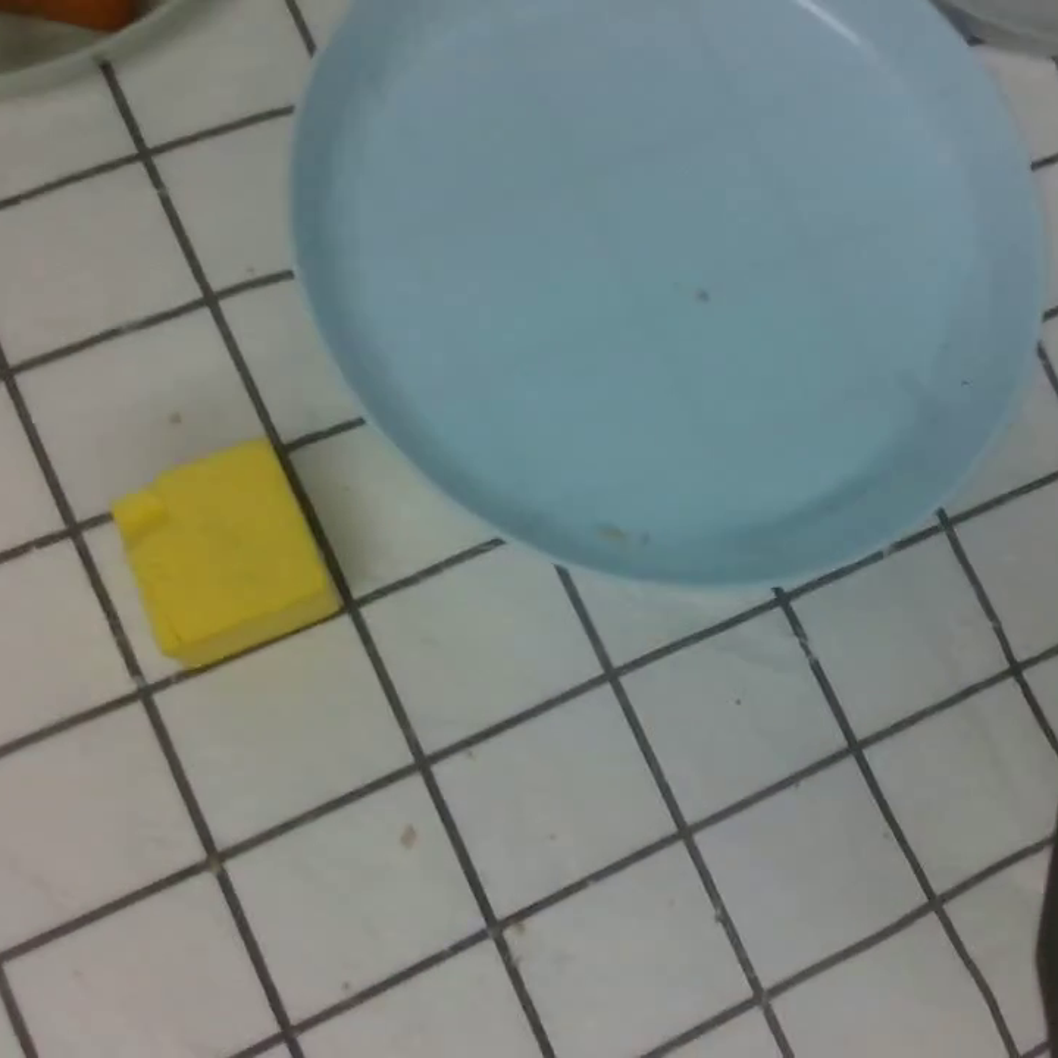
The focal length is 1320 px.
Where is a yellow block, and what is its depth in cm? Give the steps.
Pixel: (224, 553)
Opposite edges: (185, 464), (258, 645)
Span in the image = sqrt((258 - 185)**2 + (645 - 464)**2) = 195 px
True span ~ 4.3 cm
Distance = focal length * true span / span in the image = 1320 * 4.3 / 195 = 29.1 cm
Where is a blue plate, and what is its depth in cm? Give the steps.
Pixel: (661, 266)
Opposite edges: (303, 295), (1044, 295)
Span in the image = 1044 - 303 = 741 px
True span ~ 19.3 cm
Distance = focal length * true span / span in the image = 1320 * 19.3 / 741 = 34.4 cm
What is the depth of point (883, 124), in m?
0.369
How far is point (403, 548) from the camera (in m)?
0.316
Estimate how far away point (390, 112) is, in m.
0.340
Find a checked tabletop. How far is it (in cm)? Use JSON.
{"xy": [601, 823], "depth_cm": 31.2}
